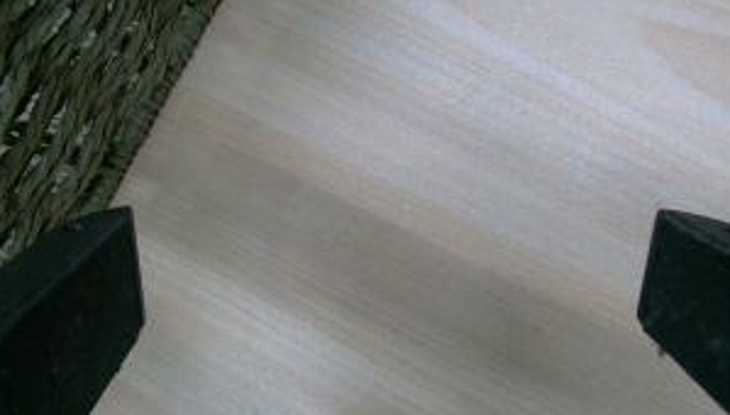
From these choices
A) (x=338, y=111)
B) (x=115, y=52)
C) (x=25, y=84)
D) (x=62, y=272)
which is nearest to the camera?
(x=62, y=272)

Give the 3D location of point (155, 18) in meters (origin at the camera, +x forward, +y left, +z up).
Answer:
(0.132, 0.054, 0.048)

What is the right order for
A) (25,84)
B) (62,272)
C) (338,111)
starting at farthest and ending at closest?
(338,111)
(25,84)
(62,272)

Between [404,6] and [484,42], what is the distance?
0.082ft

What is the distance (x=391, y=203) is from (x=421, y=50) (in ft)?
0.144

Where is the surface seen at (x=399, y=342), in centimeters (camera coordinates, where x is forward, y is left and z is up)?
(14.0, -0.9, -3.5)

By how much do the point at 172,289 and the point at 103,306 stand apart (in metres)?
0.075

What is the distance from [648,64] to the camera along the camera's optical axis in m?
0.140

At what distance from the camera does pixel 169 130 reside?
0.504ft

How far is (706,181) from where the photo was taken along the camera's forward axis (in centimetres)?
13.5

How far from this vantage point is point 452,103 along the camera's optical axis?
0.475ft

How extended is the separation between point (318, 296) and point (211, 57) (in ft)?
0.252

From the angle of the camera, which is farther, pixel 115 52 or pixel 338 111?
pixel 338 111

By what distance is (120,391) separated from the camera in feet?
0.483

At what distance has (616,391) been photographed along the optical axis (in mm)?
133

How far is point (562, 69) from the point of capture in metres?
0.142

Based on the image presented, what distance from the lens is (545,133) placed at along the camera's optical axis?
0.463 ft

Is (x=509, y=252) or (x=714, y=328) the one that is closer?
(x=714, y=328)

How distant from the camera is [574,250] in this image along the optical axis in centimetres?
13.7

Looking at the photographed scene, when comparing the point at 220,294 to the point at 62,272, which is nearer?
the point at 62,272

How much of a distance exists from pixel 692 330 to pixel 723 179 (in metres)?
0.068

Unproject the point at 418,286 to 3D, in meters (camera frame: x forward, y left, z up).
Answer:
(0.141, -0.014, -0.021)

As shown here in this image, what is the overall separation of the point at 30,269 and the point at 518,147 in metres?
0.115
